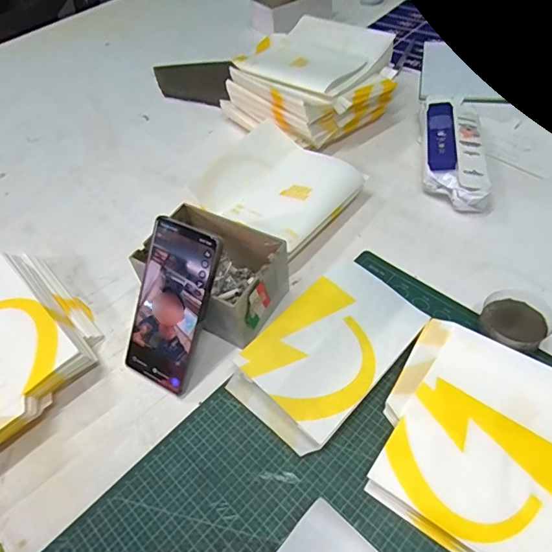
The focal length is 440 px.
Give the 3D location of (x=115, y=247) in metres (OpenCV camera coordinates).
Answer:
(-0.210, -0.037, 0.575)

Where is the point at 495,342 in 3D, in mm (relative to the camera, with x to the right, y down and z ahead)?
(211, 64, 423)

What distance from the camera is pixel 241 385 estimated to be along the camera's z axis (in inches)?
17.25

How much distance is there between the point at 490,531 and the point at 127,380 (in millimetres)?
351

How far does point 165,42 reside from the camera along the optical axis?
93.4 centimetres

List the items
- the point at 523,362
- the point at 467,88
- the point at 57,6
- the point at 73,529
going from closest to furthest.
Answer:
the point at 73,529 → the point at 523,362 → the point at 467,88 → the point at 57,6

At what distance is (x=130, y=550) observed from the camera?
1.167 ft

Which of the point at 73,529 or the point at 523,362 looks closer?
the point at 73,529

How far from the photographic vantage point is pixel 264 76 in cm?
68.4

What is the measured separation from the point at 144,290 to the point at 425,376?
0.283 metres

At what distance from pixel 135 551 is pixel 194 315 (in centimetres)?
19.8

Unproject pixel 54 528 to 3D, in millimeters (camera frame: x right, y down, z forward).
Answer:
(-187, 213, 370)

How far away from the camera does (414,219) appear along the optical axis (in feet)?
1.906

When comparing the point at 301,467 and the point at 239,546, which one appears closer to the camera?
the point at 239,546

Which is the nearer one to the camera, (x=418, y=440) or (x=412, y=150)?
(x=418, y=440)

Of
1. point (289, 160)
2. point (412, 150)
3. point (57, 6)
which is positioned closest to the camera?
point (289, 160)

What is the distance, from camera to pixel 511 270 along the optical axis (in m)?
0.512

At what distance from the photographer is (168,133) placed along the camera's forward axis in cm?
74.8

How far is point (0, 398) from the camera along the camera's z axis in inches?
15.97

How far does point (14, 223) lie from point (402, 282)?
1.768 ft

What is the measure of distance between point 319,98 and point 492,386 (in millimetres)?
431

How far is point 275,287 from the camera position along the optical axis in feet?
1.578

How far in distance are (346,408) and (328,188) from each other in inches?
11.28
